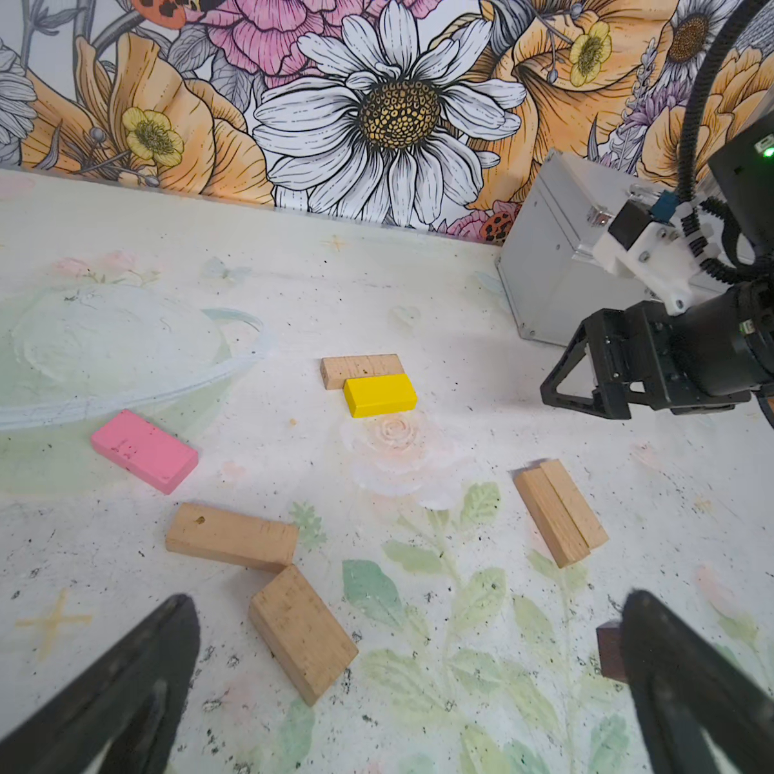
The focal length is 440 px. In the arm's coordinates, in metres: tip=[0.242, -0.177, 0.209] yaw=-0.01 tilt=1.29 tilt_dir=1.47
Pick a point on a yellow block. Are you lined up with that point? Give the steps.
Yellow block: at (373, 393)
Where the gripper would land if lowered straight down: (289, 764)
Error right in the picture ≈ 0.026 m
Error up in the picture ≈ 0.234 m
Picture right, in the arm's axes = (cos(yaw), sin(yaw)) = (cos(-0.01), sin(-0.01)) = (1.000, -0.010)
Picture up, in the arm's axes = (-sin(yaw), cos(yaw)) = (0.010, 1.000)
Move = error right * picture right + error up * picture up = 0.026 * (1.000, -0.010) + 0.234 * (0.010, 1.000) = (0.028, 0.234) m
Goal = tip + move = (0.242, -0.177) + (0.028, 0.234) = (0.270, 0.057) m
Distance to move = sqrt(0.028^2 + 0.234^2) = 0.236 m
Lined up (within 0.02 m)? 0.236 >= 0.02, so no
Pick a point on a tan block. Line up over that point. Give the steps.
Tan block: at (313, 649)
Where the gripper would land if lowered straight down: (289, 764)
Error right in the picture ≈ 0.001 m
Error up in the picture ≈ 0.041 m
Picture right, in the arm's axes = (cos(yaw), sin(yaw)) = (cos(-0.01), sin(-0.01)) = (1.000, -0.010)
Picture up, in the arm's axes = (-sin(yaw), cos(yaw)) = (0.010, 1.000)
Move = error right * picture right + error up * picture up = 0.001 * (1.000, -0.010) + 0.041 * (0.010, 1.000) = (0.001, 0.041) m
Goal = tip + move = (0.242, -0.177) + (0.001, 0.041) = (0.243, -0.136) m
Distance to move = sqrt(0.001^2 + 0.041^2) = 0.041 m
Already lined up (within 0.02 m)? 0.041 >= 0.02, so no
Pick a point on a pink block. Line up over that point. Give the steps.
Pink block: at (128, 442)
Where the gripper would land if lowered straight down: (289, 764)
Error right in the picture ≈ -0.137 m
Error up in the picture ≈ 0.150 m
Picture right, in the arm's axes = (cos(yaw), sin(yaw)) = (cos(-0.01), sin(-0.01)) = (1.000, -0.010)
Picture up, in the arm's axes = (-sin(yaw), cos(yaw)) = (0.010, 1.000)
Move = error right * picture right + error up * picture up = -0.137 * (1.000, -0.010) + 0.150 * (0.010, 1.000) = (-0.136, 0.151) m
Goal = tip + move = (0.242, -0.177) + (-0.136, 0.151) = (0.106, -0.026) m
Distance to move = sqrt((-0.136)^2 + 0.151^2) = 0.203 m
Already lined up (within 0.02 m)? 0.203 >= 0.02, so no
